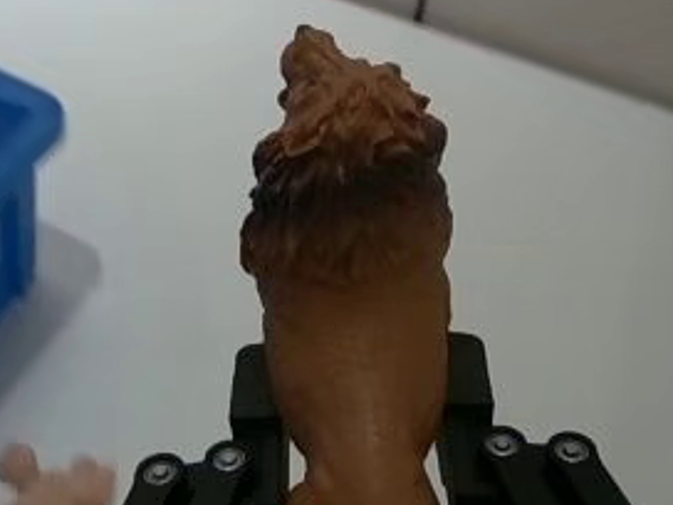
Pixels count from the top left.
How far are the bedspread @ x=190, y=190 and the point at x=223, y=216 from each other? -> I can't tell, because I don't see any bedspread.
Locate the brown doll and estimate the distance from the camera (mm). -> x=350, y=278, 152 millimeters
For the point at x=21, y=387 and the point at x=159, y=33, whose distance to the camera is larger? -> The point at x=159, y=33
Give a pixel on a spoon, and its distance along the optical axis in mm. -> I don't see a spoon.
